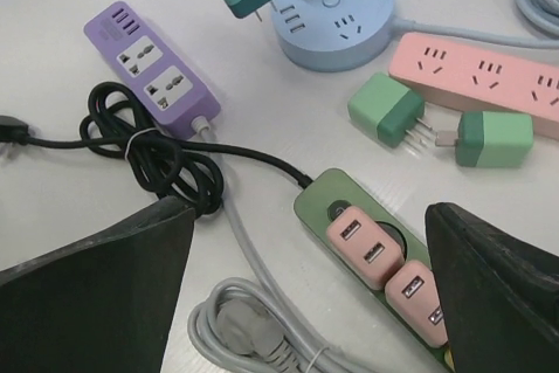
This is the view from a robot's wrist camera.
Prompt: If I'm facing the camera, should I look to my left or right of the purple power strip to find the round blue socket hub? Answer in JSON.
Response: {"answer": "left"}

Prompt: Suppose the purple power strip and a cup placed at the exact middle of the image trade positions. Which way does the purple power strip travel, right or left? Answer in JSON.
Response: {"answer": "right"}

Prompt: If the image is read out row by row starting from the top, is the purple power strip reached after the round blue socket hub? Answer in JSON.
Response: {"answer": "yes"}

